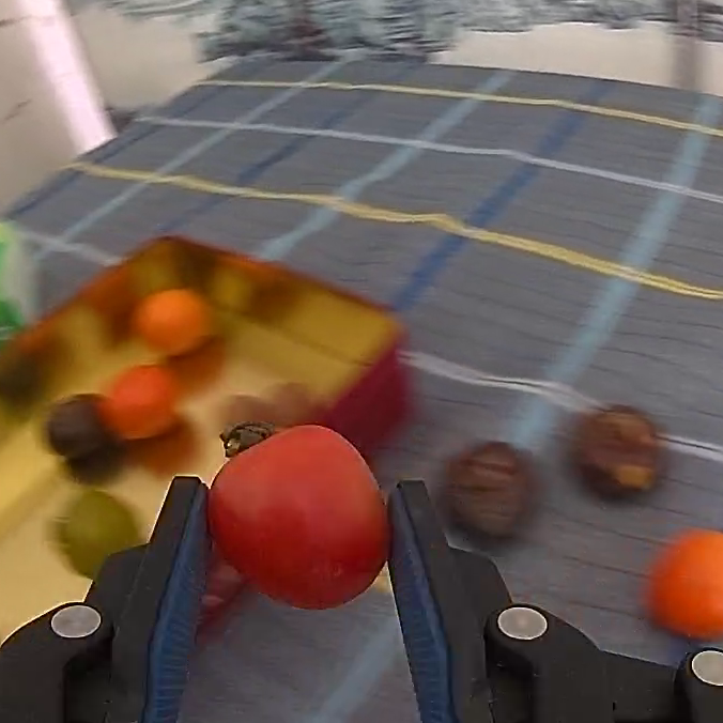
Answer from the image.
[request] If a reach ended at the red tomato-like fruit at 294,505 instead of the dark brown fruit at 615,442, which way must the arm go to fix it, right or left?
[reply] right
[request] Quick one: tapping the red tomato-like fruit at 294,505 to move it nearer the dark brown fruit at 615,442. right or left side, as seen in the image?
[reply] left
